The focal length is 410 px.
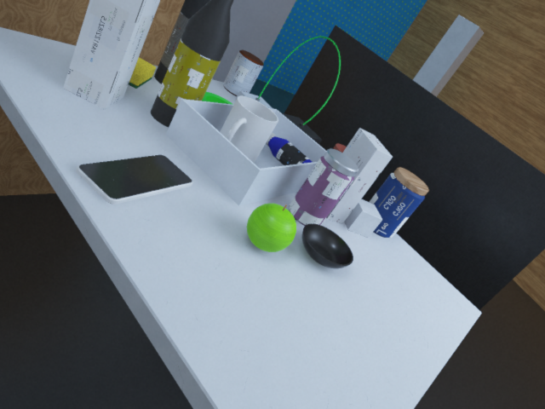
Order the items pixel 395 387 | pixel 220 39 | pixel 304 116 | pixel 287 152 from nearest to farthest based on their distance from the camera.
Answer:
1. pixel 395 387
2. pixel 220 39
3. pixel 287 152
4. pixel 304 116

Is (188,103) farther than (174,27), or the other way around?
(174,27)

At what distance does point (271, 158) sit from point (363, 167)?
23.4 cm

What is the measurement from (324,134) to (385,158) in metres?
0.657

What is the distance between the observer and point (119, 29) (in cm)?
64.7

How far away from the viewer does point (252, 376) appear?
1.398ft

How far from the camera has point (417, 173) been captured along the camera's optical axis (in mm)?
1189

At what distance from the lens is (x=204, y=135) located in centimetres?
70.1

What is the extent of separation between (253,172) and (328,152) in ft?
0.450

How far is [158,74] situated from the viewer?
929mm

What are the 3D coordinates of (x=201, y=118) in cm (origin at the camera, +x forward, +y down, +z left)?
(69.9, -14.7, 11.9)

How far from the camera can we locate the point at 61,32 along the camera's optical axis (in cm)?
112.2

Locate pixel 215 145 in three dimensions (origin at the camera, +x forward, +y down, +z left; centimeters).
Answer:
(69.2, -10.0, 9.5)

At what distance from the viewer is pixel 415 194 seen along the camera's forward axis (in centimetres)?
82.2

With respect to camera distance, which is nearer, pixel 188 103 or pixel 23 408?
pixel 188 103

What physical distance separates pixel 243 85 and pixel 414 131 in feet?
1.698

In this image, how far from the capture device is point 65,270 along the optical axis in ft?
4.064
